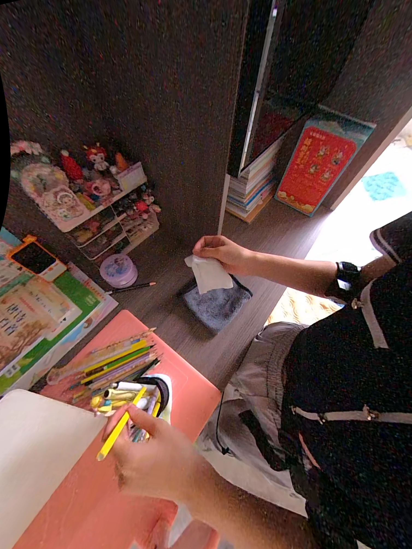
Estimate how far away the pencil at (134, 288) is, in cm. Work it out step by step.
Edges: (106, 293), (156, 283)
True span across the view ≈ 14.2 cm
Span in pixels = sqrt((156 - 106)^2 + (293 - 283)^2) = 51 px
Focal length ≈ 190 px
Distance from the camera = focal length * true span / span in pixels = 190 * 14.2 / 51 = 52.9 cm
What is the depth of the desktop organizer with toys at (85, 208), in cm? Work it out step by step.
Edges: (24, 140), (125, 253)
True span across the view ≈ 39.4 cm
Span in pixels = sqrt((125 - 24)^2 + (253 - 140)^2) = 152 px
Distance from the camera = focal length * true span / span in pixels = 190 * 39.4 / 152 = 49.2 cm
